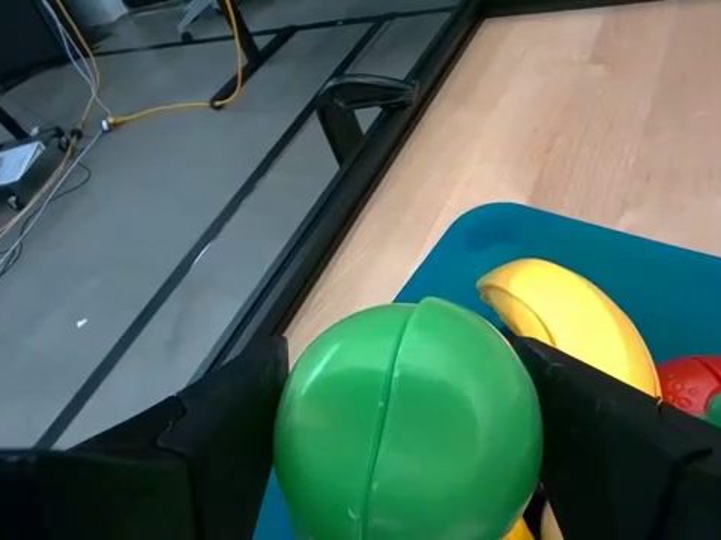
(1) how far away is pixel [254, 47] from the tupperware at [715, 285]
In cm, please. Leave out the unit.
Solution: 291.4
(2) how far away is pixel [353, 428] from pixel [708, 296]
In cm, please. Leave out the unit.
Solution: 13.2
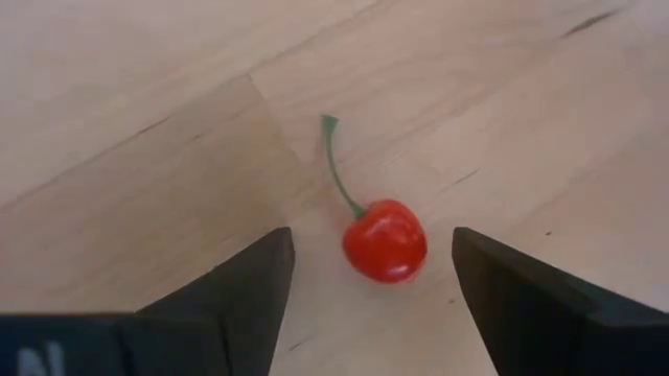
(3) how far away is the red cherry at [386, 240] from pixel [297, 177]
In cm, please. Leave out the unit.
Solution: 3.5
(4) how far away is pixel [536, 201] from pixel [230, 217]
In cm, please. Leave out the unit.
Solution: 11.4
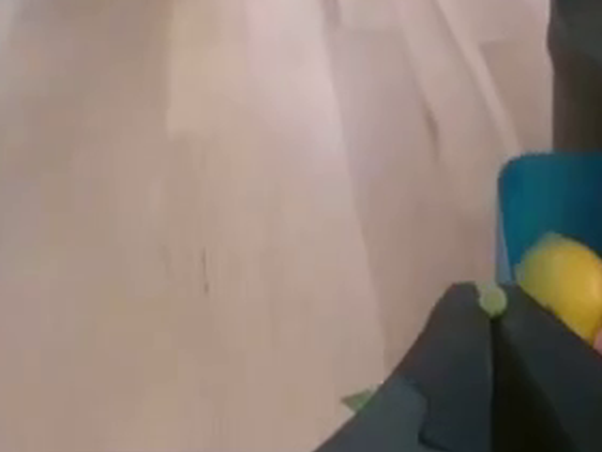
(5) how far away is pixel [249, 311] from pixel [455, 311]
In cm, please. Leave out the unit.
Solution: 23.0
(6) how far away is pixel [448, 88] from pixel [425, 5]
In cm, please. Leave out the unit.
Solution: 8.9
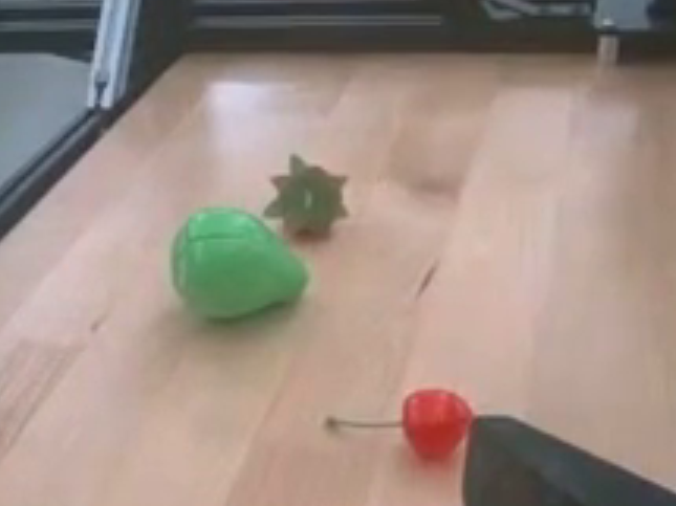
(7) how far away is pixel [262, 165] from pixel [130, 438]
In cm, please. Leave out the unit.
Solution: 24.7
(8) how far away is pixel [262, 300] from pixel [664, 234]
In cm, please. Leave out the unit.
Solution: 19.4
